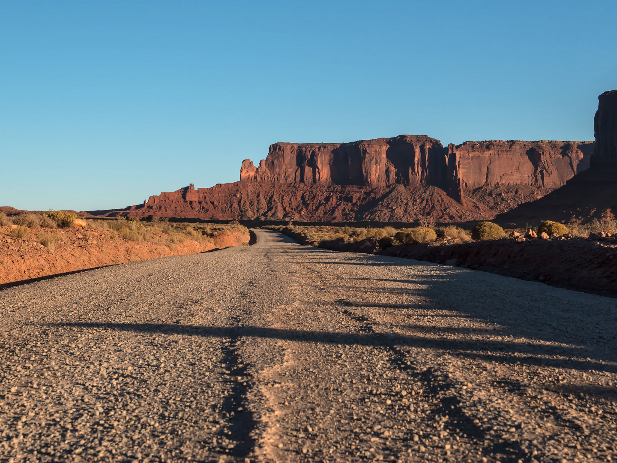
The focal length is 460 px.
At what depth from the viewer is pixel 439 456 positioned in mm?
2720

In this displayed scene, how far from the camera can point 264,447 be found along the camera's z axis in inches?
113

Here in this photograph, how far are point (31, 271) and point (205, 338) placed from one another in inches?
455

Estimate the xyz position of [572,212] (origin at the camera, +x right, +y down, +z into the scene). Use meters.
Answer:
(39.42, -2.83, 67.18)

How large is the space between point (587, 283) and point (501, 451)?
366 inches

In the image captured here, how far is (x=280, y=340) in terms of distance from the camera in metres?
5.53

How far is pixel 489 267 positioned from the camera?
15.2m

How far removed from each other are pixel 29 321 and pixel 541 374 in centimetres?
678

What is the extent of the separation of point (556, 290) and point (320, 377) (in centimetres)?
788

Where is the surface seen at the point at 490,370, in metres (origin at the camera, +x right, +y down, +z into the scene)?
(1.72, 1.30, 4.27)

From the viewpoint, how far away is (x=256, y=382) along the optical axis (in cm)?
404

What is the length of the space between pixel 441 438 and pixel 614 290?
8.65m

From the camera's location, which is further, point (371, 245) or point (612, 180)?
point (612, 180)

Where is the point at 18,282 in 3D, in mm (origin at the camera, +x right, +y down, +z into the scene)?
(-8008, 1409, 13235)

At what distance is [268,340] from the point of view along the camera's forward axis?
5.53m

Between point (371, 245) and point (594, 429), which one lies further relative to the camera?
point (371, 245)

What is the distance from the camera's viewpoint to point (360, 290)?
9908 millimetres

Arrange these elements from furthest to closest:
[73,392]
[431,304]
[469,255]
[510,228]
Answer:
[510,228], [469,255], [431,304], [73,392]

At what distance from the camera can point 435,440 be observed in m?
2.91

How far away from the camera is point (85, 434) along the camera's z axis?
315cm

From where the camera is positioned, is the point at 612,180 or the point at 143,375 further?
the point at 612,180

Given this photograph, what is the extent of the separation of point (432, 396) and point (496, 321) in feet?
10.9

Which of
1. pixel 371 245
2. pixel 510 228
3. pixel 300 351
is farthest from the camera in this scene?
pixel 510 228
